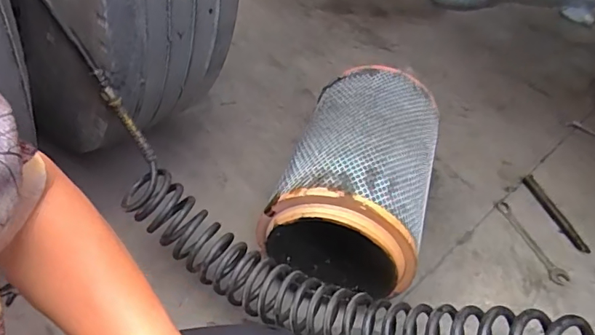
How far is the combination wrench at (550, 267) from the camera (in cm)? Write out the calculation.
Opposite edges: (495, 203), (564, 283)
Physical size across the line of sight ≈ 23.0 cm
Size in pixels = sqrt((564 - 495)^2 + (283 - 203)^2) = 106 px
Focal length ≈ 480 px
Depth = focal length * physical size / size in pixels = 480 * 23.0 / 106 = 104.2 cm
